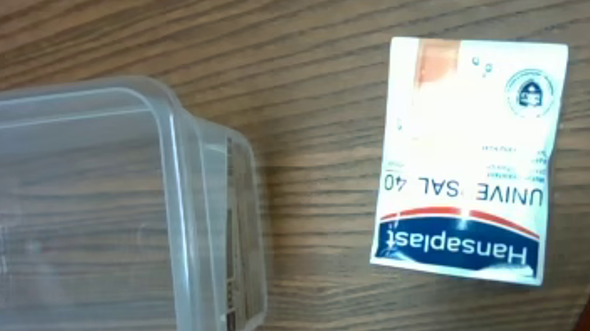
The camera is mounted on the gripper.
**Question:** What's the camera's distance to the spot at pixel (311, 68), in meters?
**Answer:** 0.30m

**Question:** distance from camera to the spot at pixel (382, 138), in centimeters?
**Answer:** 29cm

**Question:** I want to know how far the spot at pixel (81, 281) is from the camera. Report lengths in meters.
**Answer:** 0.35m

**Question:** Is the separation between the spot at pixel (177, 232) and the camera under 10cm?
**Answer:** no

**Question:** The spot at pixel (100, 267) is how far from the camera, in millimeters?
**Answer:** 342mm

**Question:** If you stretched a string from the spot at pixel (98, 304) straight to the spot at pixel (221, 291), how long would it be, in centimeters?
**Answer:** 14cm

